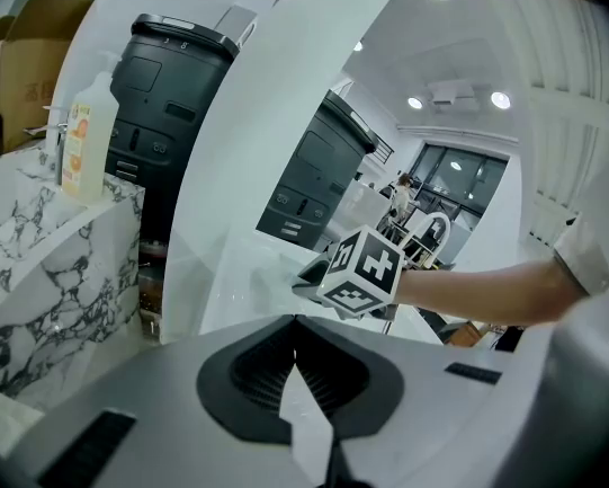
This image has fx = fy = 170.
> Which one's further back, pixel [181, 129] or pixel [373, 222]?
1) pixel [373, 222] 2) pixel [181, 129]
1)
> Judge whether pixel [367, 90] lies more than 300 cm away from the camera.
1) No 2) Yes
2)
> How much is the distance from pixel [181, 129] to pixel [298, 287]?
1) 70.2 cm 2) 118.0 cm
1)
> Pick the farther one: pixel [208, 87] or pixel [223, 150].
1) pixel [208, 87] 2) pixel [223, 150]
1)
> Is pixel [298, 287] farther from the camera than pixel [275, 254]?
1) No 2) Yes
1)
